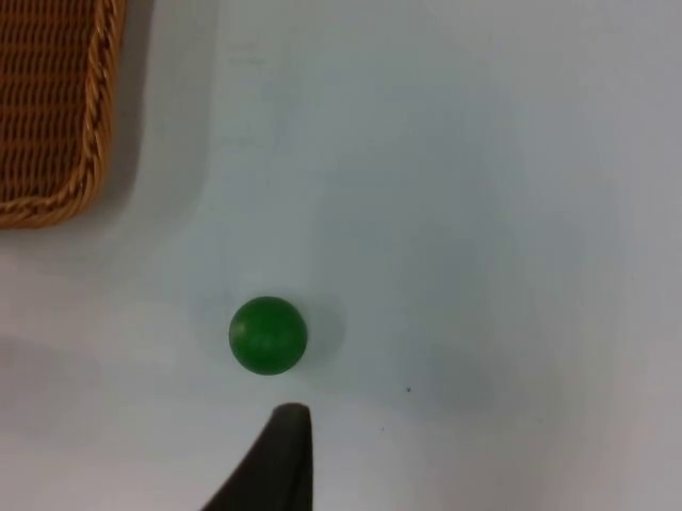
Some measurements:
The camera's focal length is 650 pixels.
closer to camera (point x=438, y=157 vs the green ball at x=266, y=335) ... green ball at x=266, y=335
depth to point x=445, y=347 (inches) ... 15
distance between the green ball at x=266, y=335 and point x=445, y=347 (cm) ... 10
